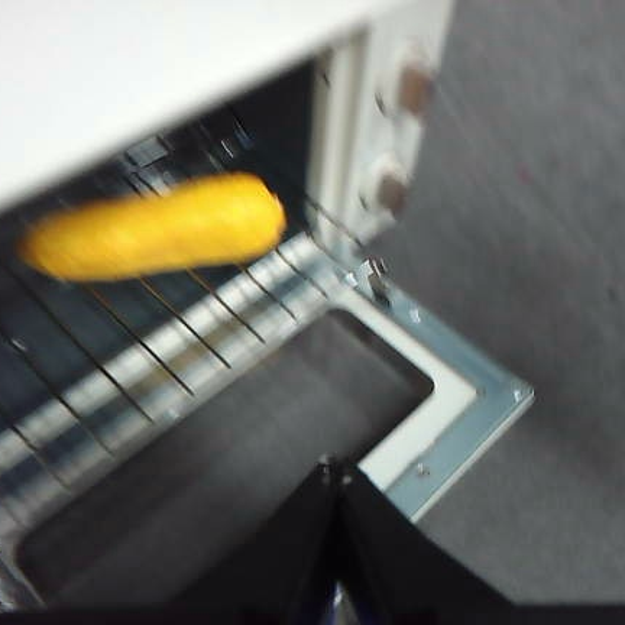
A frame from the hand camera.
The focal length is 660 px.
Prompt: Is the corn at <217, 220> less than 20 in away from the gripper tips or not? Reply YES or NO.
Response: YES

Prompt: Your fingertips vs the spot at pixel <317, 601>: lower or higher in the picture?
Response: higher

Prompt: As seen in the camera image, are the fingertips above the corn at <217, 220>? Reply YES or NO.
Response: NO

